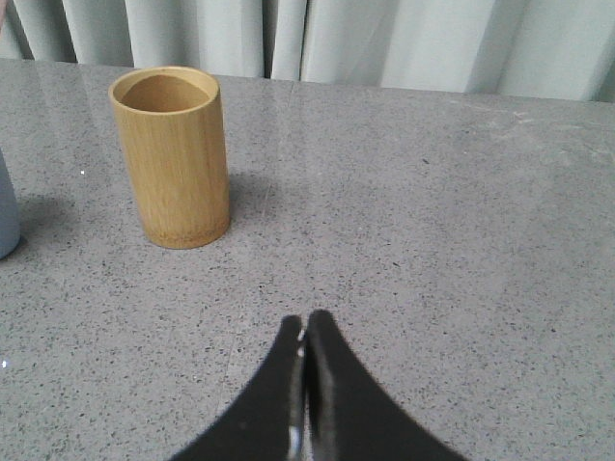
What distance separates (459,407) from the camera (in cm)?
31.1

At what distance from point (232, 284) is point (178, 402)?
0.335 ft

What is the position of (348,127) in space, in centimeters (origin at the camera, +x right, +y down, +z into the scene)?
(5.0, -12.7, 58.3)

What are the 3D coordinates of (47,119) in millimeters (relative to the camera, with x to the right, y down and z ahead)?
(-305, -131, 558)

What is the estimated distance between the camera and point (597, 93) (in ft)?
2.224

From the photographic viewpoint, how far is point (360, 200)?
1.552 ft

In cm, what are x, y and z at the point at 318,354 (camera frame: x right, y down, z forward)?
(0.2, 2.4, 9.2)

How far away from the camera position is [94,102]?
59.2 cm

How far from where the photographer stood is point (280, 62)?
2.190ft

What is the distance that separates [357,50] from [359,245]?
365 millimetres

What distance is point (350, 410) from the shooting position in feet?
0.241

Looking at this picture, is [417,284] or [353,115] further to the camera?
[353,115]

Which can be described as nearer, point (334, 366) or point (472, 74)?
point (334, 366)

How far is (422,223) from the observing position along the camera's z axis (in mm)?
450

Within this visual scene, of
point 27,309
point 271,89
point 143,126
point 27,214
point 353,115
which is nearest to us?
point 143,126

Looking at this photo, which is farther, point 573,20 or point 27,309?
point 573,20

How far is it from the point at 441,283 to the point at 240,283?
164mm

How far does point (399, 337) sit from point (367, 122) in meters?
0.326

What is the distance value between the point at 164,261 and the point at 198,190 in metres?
0.069

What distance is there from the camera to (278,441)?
0.214ft

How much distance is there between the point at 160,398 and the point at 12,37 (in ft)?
2.037

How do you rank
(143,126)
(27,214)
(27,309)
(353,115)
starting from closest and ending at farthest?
(143,126) < (27,309) < (27,214) < (353,115)

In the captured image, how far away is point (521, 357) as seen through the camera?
0.342m
